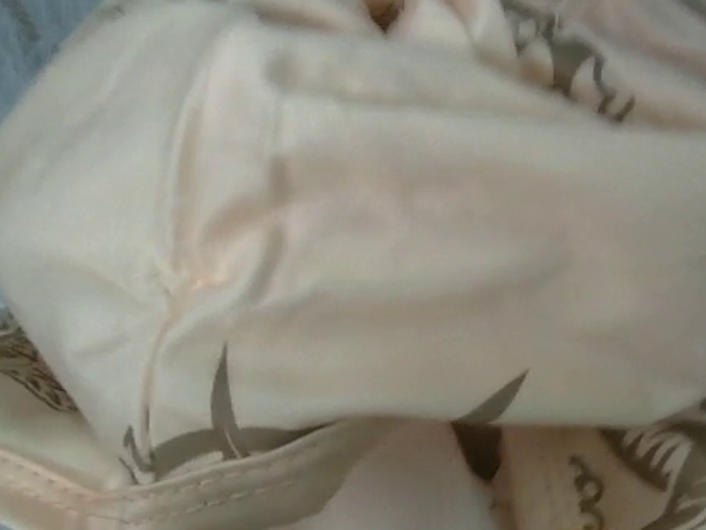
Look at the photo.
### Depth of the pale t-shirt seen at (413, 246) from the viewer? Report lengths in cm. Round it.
10 centimetres.

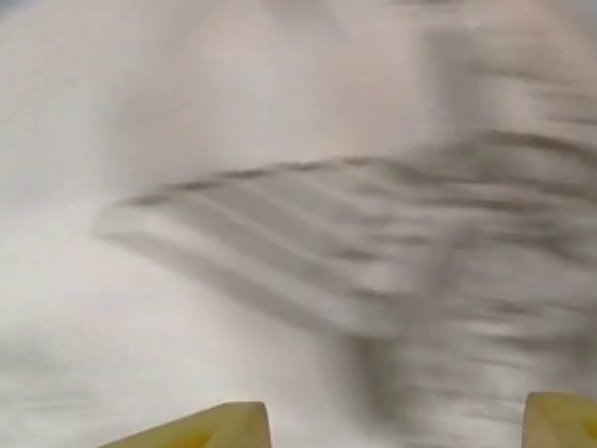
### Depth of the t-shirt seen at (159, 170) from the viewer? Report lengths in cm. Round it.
20 centimetres.

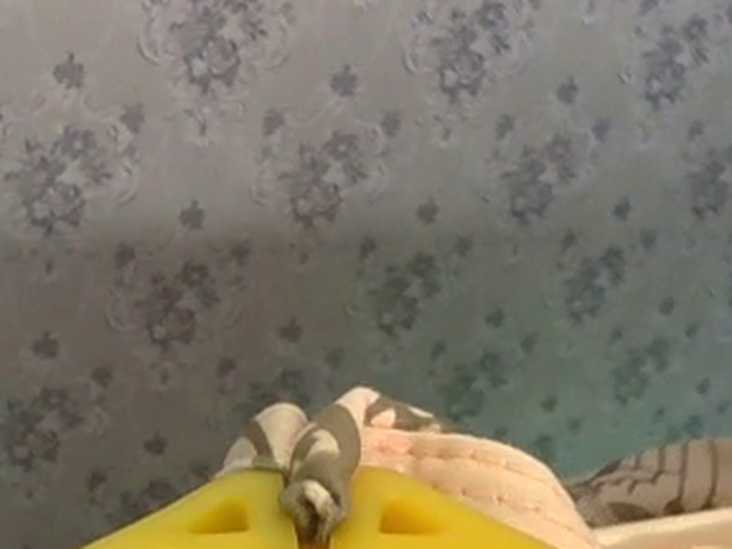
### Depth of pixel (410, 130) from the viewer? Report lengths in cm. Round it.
45 centimetres.

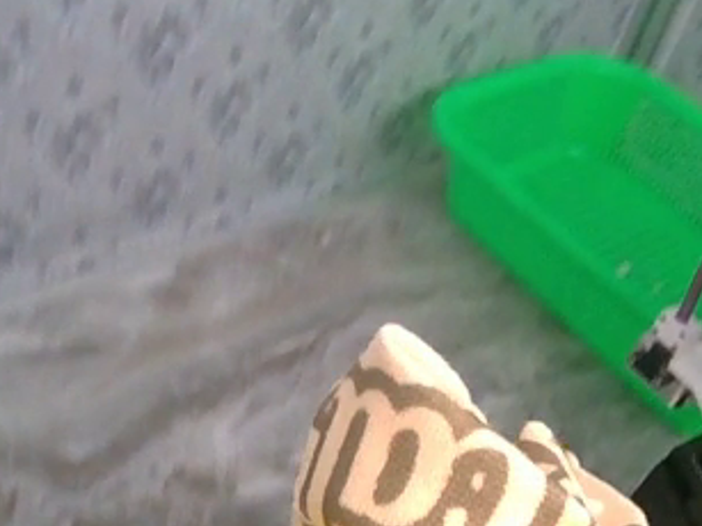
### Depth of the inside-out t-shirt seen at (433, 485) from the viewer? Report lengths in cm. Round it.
7 centimetres.

